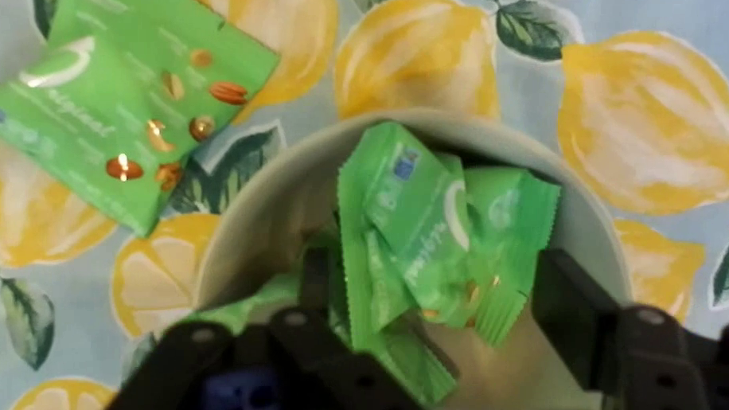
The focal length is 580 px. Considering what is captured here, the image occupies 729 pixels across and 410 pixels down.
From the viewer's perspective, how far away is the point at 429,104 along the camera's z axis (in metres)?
0.245

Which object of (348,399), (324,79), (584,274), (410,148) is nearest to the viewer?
(348,399)

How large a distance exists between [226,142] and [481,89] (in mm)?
109

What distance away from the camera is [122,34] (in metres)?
0.225

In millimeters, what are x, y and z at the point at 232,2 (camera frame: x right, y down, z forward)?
(-53, -82, 234)

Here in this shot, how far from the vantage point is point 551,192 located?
0.189 m

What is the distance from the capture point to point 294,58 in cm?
23.9

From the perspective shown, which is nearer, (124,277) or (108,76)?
(108,76)

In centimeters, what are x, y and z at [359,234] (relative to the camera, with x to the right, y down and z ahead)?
(-0.2, 0.9, 18.2)

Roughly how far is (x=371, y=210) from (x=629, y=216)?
13.6cm

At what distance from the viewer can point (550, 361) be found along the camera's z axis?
0.721ft

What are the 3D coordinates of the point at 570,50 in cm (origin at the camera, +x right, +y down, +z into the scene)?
(8.3, -6.3, 24.4)

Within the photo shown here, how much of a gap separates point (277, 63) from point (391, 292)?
0.109m

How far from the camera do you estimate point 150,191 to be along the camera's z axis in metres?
0.227

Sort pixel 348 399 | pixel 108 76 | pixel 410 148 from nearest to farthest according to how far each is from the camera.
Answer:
1. pixel 348 399
2. pixel 410 148
3. pixel 108 76

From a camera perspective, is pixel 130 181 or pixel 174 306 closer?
pixel 130 181

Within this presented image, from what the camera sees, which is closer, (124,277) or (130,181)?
(130,181)

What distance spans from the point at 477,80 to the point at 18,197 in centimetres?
20.1

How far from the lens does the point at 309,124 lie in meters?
0.245

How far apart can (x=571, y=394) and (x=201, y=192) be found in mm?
164

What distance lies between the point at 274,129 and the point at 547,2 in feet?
0.398

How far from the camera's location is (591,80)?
24.7 centimetres

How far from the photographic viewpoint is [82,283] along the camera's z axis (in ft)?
0.823
